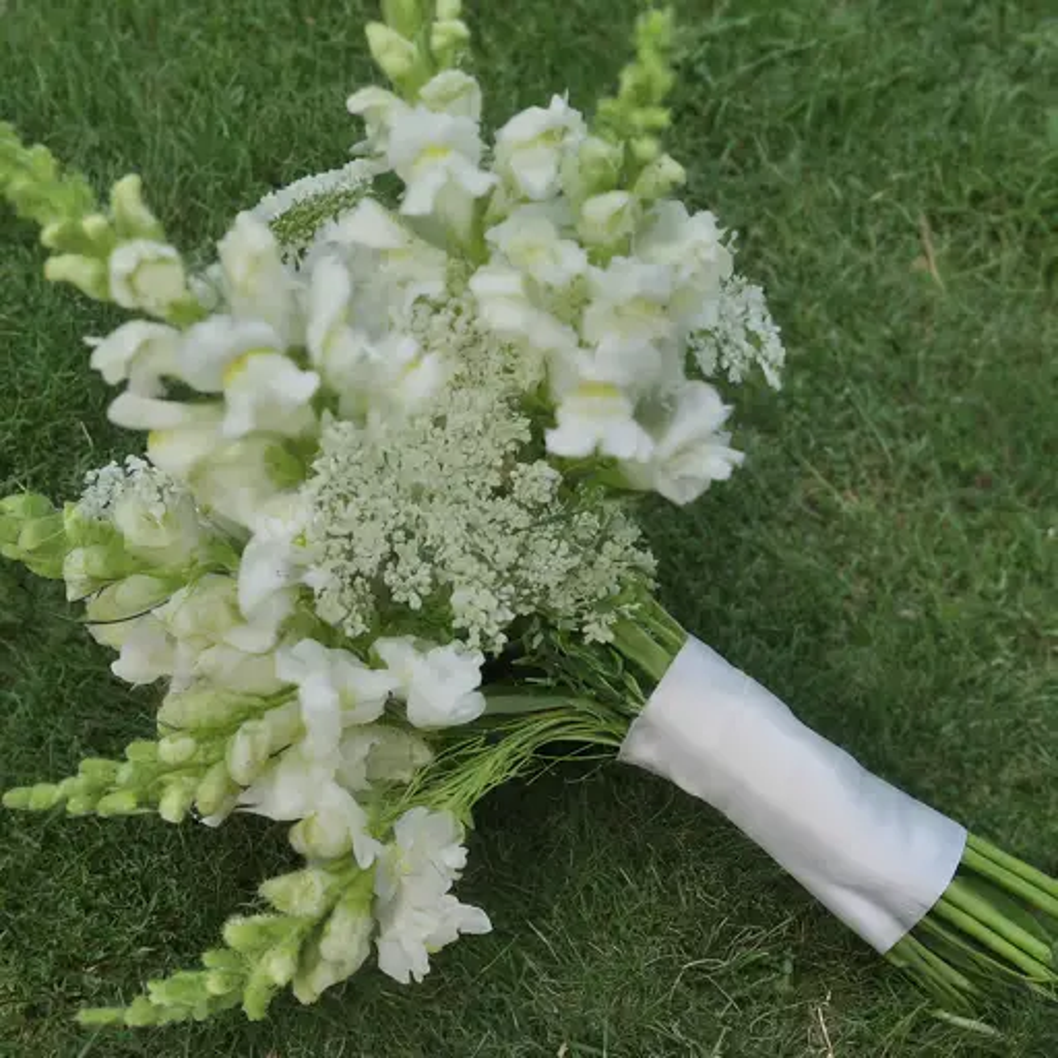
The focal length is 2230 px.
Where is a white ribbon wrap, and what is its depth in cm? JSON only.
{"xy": [798, 794], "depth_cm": 70.5}
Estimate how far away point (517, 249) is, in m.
0.588
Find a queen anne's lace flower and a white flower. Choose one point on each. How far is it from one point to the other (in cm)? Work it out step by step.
Queen anne's lace flower: pixel (459, 511), depth ~ 60.4 cm
White flower: pixel (420, 893), depth ~ 64.1 cm
Gap across the image ~ 11.0 cm
Depth gap = 64.1 - 60.4 = 3.7 cm
Total distance = sqrt(gap across the image**2 + depth gap**2) = sqrt(11.0**2 + 3.7**2) = 11.6 cm
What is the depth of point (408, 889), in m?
0.642
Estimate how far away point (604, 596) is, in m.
0.647
